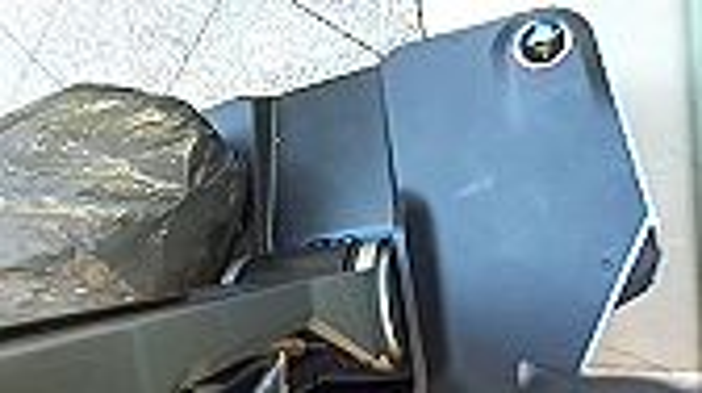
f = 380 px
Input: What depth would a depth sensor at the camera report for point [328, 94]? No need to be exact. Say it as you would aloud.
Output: Fifty-six centimetres.
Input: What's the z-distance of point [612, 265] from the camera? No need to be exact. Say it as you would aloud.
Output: Thirty-six centimetres.
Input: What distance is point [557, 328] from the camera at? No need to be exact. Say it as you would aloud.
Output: Thirty-six centimetres.
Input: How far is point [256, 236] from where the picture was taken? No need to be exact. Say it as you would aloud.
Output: Fifty-one centimetres.
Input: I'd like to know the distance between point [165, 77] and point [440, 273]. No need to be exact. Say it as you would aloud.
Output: Ninety-one centimetres.
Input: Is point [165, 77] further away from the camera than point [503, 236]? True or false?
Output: True.
